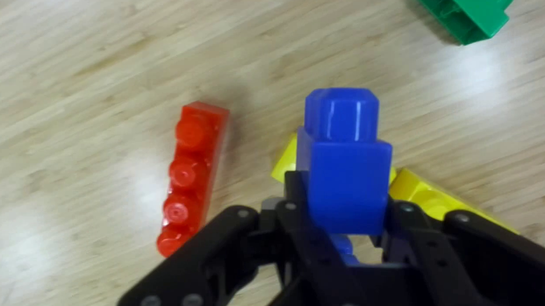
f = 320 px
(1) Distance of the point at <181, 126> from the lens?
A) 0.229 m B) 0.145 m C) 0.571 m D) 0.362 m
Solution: A)
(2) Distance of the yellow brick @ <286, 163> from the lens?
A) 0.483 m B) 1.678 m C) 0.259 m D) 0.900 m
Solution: C)
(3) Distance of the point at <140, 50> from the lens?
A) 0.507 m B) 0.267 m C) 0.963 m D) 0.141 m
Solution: B)
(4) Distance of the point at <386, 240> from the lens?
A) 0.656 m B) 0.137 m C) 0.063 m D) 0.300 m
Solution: B)
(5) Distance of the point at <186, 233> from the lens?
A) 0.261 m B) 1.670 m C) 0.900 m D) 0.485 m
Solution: A)
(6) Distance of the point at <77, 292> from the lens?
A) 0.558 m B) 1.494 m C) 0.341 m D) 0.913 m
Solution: C)
